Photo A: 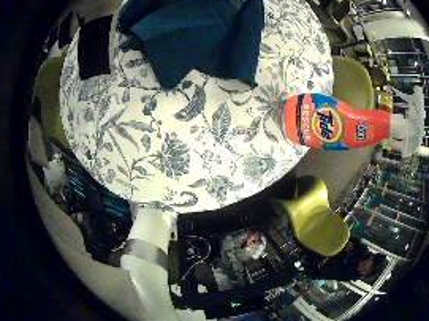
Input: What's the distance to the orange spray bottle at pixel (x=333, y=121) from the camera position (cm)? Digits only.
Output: 11.7
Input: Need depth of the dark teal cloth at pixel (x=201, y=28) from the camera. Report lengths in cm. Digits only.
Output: 11.9
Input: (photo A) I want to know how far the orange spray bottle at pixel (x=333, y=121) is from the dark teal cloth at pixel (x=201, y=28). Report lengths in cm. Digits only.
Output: 26.2
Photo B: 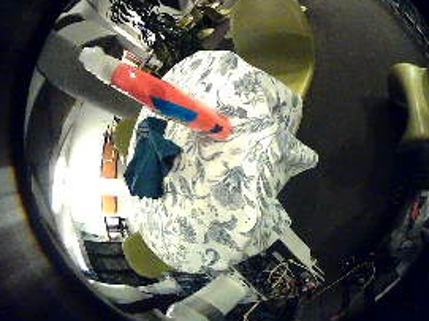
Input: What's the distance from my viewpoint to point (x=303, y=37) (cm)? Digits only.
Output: 22.5
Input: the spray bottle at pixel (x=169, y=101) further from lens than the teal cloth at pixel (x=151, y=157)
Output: No.
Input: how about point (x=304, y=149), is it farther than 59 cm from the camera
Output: No.
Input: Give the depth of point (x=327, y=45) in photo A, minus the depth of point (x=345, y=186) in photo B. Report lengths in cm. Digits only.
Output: -37.1
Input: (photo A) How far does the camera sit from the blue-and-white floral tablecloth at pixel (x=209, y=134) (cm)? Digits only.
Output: 23.1
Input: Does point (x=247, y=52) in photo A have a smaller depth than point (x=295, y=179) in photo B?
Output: Yes.
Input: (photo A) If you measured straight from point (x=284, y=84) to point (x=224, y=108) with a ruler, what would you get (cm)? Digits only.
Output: 16.4
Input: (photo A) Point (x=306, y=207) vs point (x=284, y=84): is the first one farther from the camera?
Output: Yes.
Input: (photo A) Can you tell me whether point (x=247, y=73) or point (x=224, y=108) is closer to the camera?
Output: point (x=247, y=73)
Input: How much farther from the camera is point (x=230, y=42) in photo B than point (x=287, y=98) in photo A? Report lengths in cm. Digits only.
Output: 114.9
